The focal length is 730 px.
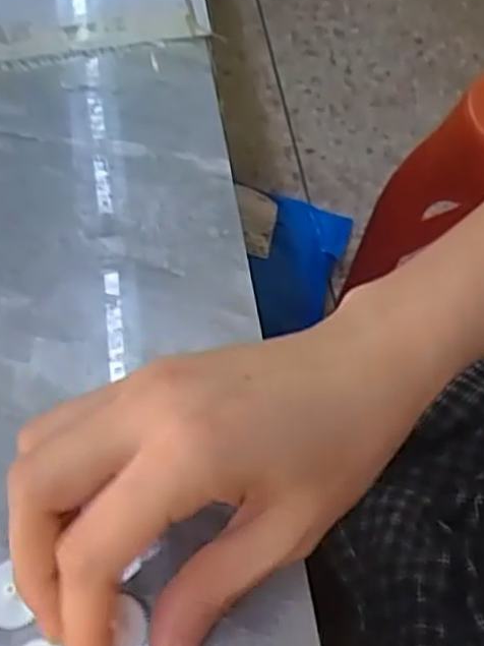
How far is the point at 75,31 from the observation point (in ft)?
1.22

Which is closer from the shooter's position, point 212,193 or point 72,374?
point 72,374

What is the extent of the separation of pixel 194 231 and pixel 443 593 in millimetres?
208

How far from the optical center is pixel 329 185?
130.9 cm

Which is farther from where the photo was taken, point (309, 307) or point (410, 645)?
point (309, 307)

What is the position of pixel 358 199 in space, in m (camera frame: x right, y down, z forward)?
(0.202, -0.215, 1.284)

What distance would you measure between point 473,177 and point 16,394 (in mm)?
587

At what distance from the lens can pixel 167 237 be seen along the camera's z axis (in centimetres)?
30.6

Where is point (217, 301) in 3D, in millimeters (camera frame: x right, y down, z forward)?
(-10, -9, 291)

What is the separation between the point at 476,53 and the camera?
1.48m

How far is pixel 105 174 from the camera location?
32.1cm

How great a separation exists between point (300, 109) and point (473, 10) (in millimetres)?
477

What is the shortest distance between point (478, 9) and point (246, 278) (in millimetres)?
1523

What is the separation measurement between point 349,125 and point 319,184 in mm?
161

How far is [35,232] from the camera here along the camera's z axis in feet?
1.02

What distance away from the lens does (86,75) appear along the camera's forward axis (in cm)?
35.4

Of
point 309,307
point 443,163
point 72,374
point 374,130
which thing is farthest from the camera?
point 374,130

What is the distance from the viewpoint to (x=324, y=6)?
1577 mm

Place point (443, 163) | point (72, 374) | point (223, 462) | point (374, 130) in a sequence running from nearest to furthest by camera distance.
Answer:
point (223, 462) < point (72, 374) < point (443, 163) < point (374, 130)

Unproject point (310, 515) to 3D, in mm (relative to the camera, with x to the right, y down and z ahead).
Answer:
(20, 57, 216)

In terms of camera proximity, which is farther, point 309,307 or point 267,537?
point 309,307

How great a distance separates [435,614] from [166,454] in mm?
208

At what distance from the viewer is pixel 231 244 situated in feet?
1.00
